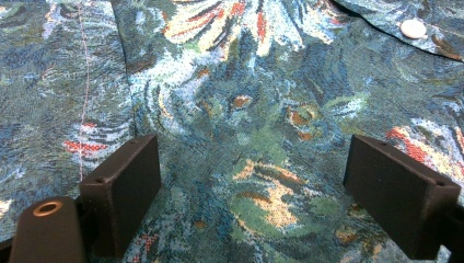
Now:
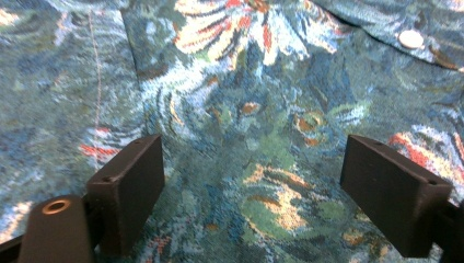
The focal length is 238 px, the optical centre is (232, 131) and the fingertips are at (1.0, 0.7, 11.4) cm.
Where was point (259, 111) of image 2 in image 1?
[251, 104]
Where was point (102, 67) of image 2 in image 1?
[91, 60]
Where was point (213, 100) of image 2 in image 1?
[204, 93]
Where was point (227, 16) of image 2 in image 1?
[219, 3]
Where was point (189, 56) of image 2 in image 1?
[179, 46]
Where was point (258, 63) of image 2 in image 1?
[251, 53]
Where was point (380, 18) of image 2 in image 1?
[381, 5]
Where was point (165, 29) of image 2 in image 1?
[155, 19]
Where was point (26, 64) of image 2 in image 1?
[13, 57]
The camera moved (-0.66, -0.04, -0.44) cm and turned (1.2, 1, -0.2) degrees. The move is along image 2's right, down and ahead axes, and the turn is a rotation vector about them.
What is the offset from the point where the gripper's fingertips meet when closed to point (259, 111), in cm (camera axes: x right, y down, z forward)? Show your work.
Match in image 1: (251, 104)
Lens distortion: small
Without the rotation = (251, 104) rotated by (-1.2, -1, 0.2) degrees = (247, 109)
Shift in x = 247 − 259 = -12 px
Pixels from centre = 247 − 232 = 15 px
Depth = (focal length × move right − pixels from centre × move ahead) / shift = (238 × (-0.66) − 15 × (-0.44)) / (-12) = (-157.08 − (-6.6)) / (-12) = -150.48 / (-12) = 12.5 cm
Right of the camera = (x − centre x) × depth / focal length = (259 − 232) × 12.5 / 238 = 1.4 cm
Down from the camera = (y − centre y) × depth / focal length = (111 − 131) × 12.5 / 238 = -1.1 cm
Offset = (right, down, depth) − fingertips = (1.4, -1.1, 12.5) − (1.0, 0.7, 11.4) = (0.4, -1.8, 1.1) cm
Between the fingers? no
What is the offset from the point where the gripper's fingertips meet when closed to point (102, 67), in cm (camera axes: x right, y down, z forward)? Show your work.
Match in image 1: (91, 60)
Lens distortion: small
Without the rotation = (91, 60) rotated by (-1.2, -1, 0.2) degrees = (86, 64)
Shift in x = 86 − 102 = -16 px
Pixels from centre = 86 − 232 = -146 px
Depth = (focal length × move right − pixels from centre × move ahead) / shift = (238 × (-0.66) − (-146) × (-0.44)) / (-16) = (-157.08 − 64.24) / (-16) = -221.32 / (-16) = 13.8 cm
Right of the camera = (x − centre x) × depth / focal length = (102 − 232) × 13.8 / 238 = -7.5 cm
Down from the camera = (y − centre y) × depth / focal length = (67 − 131) × 13.8 / 238 = -3.7 cm
Offset = (right, down, depth) − fingertips = (-7.5, -3.7, 13.8) − (1.0, 0.7, 11.4) = (-8.5, -4.4, 2.4) cm
Between the fingers? no
